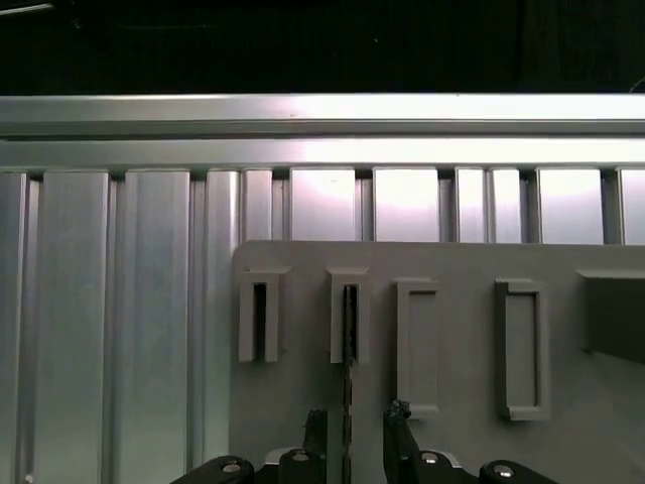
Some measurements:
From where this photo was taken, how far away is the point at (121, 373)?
~18.5 cm

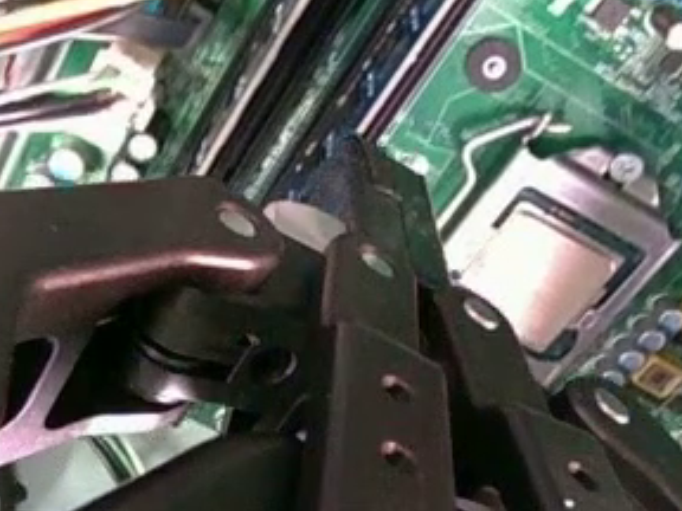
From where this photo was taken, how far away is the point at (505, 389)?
~11.7 cm

